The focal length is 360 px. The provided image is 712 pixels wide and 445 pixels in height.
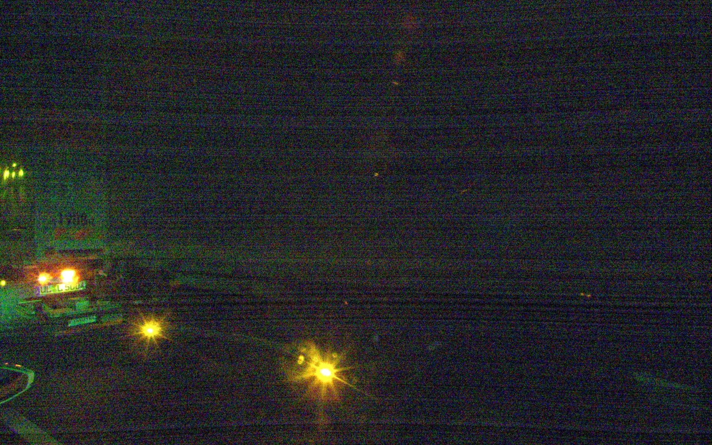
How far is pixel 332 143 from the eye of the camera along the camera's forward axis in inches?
78.8

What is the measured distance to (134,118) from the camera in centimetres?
298

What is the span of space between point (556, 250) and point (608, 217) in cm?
20

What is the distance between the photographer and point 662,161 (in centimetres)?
138

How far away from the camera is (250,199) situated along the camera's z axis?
2183 millimetres

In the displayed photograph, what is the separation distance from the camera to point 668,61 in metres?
1.19

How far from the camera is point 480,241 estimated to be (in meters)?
1.49

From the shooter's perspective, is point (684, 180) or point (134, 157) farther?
point (134, 157)

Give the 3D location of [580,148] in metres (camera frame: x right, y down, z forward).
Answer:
(0.85, -0.29, 1.38)

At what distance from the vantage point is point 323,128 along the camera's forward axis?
198 cm

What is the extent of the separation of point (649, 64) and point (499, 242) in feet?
2.44

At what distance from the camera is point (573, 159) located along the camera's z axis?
1323 mm

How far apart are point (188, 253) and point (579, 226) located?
2.38 meters

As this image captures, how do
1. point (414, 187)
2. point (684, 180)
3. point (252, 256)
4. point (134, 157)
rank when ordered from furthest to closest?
point (134, 157), point (252, 256), point (414, 187), point (684, 180)

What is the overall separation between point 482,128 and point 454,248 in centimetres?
47

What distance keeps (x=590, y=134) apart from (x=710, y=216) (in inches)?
17.2

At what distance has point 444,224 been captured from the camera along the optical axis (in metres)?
1.55

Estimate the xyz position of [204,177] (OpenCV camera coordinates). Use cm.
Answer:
(-106, -35, 253)

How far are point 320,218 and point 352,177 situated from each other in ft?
1.05

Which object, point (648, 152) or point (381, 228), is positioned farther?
point (381, 228)

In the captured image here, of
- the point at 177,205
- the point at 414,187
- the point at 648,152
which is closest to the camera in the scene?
the point at 648,152

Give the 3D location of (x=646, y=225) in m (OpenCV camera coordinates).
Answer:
(0.97, -0.01, 1.22)

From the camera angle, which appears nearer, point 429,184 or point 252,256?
point 429,184
